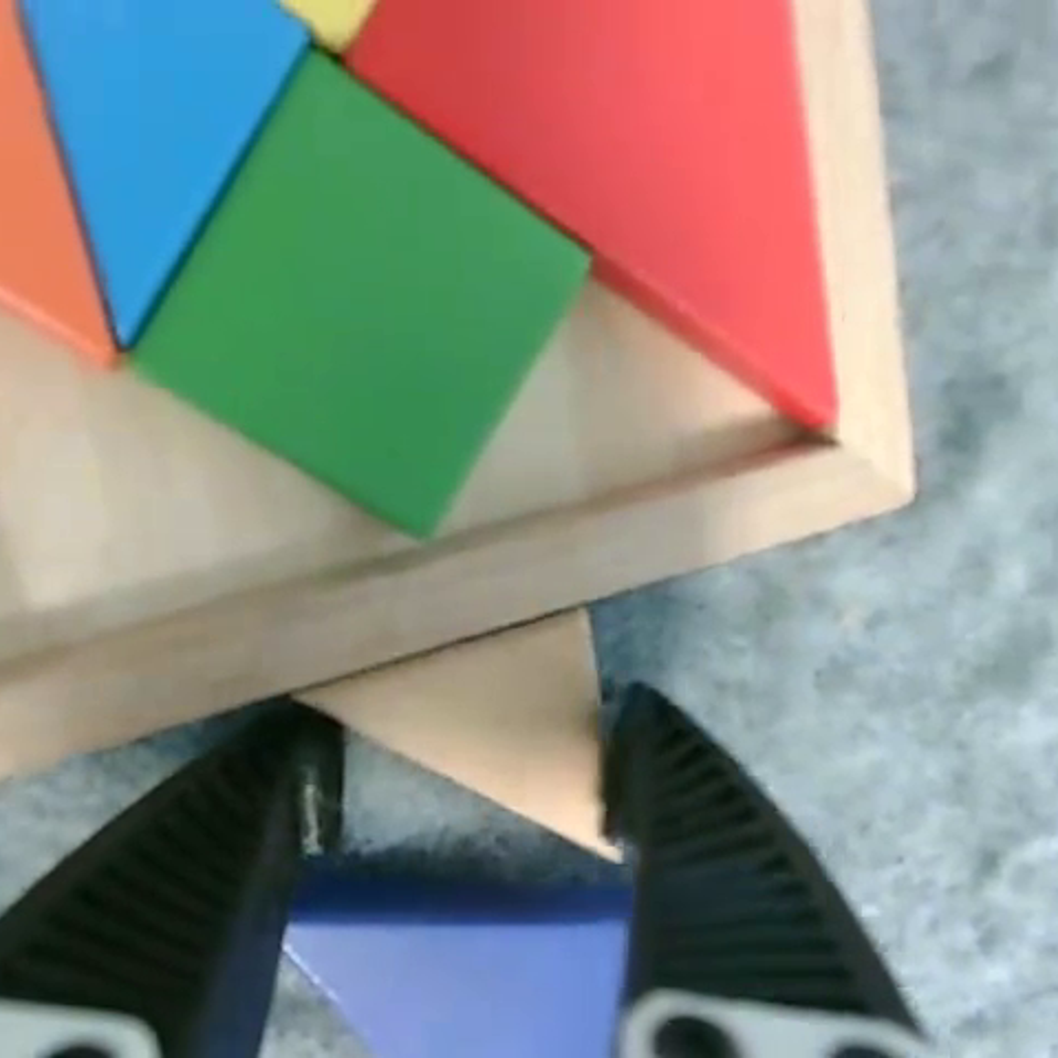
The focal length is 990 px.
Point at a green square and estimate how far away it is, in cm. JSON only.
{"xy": [364, 331], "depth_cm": 9.8}
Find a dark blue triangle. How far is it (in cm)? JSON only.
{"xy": [461, 973], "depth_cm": 12.1}
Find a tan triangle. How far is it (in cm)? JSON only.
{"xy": [494, 717], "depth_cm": 11.5}
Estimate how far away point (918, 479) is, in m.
0.130
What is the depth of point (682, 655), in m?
0.126
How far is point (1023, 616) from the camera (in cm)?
13.9
